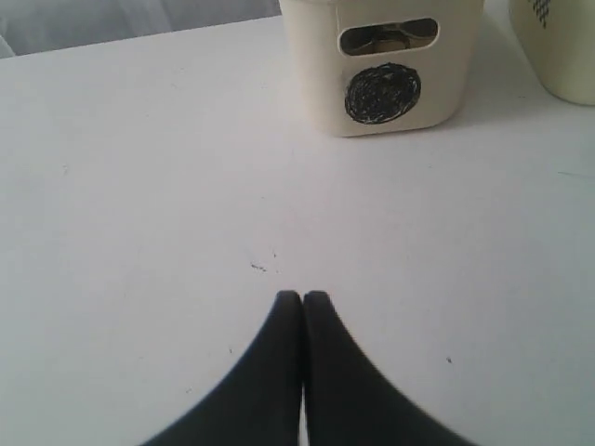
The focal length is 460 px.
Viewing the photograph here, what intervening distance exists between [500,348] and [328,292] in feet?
0.38

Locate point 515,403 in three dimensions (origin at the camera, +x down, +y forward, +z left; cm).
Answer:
(11.3, 26.0, -12.4)

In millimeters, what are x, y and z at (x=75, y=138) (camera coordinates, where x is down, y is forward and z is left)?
(-73, 531, 253)

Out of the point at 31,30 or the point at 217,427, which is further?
the point at 31,30

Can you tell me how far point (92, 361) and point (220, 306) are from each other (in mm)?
92

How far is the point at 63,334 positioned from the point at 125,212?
0.13 meters

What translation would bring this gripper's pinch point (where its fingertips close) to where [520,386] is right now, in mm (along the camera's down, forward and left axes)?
(74, 147, -127)

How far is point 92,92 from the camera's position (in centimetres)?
60.8

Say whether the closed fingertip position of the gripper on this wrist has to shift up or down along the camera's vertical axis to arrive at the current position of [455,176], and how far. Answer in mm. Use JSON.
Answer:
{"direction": "up", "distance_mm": 55}

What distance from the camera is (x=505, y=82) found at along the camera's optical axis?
1.624 ft

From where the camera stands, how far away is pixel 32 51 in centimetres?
74.4

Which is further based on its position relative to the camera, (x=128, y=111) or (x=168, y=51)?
(x=168, y=51)

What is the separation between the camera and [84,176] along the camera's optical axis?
0.48 m

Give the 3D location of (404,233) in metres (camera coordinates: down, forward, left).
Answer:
(0.025, 0.362, -0.086)

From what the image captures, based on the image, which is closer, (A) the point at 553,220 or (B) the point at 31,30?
(A) the point at 553,220

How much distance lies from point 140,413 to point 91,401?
36 mm

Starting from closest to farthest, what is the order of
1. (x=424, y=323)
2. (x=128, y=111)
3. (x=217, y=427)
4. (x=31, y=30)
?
(x=217, y=427), (x=424, y=323), (x=128, y=111), (x=31, y=30)

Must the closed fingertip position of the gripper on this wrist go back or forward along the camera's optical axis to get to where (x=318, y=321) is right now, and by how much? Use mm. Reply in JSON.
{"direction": "back", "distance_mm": 21}

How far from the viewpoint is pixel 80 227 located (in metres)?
0.42

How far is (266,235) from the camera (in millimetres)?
380

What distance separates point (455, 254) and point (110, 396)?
256 mm

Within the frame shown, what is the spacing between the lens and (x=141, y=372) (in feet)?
1.00

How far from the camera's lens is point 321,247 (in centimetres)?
36.3

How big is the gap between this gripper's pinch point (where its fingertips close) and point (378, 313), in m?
0.20

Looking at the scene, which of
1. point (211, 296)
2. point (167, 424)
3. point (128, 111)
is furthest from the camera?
point (128, 111)

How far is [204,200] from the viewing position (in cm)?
42.4

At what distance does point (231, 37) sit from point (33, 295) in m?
0.46
